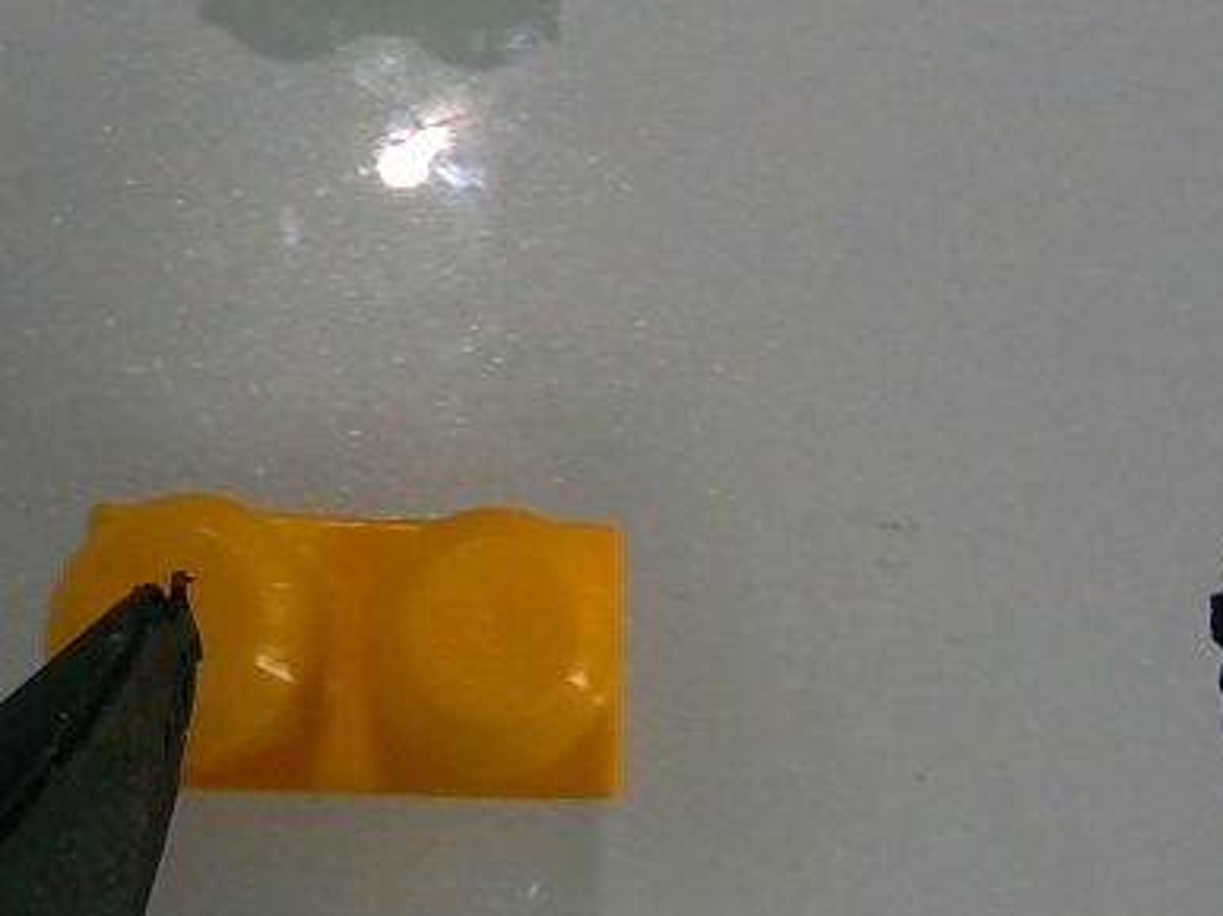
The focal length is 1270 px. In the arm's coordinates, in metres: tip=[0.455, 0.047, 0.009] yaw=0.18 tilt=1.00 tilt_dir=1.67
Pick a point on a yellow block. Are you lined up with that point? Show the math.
Yellow block: pixel (353, 648)
Going straight down, the gripper lands at: (602, 646)
Error right in the picture: about -0.025 m
Error up in the picture: about 0.000 m
Picture right, in the arm's axes = (cos(yaw), sin(yaw)) = (cos(0.18), sin(0.18)) = (0.984, 0.179)
Picture up, in the arm's axes = (-sin(yaw), cos(yaw)) = (-0.179, 0.984)
Move = error right * picture right + error up * picture up = -0.025 * (0.984, 0.179) + 0.000 * (-0.179, 0.984) = (-0.025, -0.004) m
Goal = tip + move = (0.455, 0.047) + (-0.025, -0.004) = (0.430, 0.043) m
Distance to move = sqrt((-0.025)^2 + (-0.004)^2) = 0.025 m
Lined up (within 0.02 m)? 0.025 >= 0.02, so no
